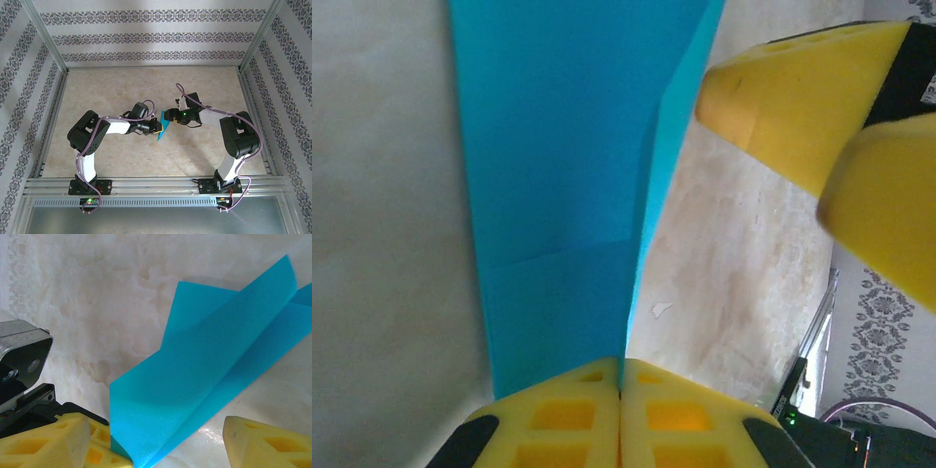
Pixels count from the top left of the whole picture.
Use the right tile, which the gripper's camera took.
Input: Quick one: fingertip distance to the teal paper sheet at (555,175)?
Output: About 0.051 m straight-line.
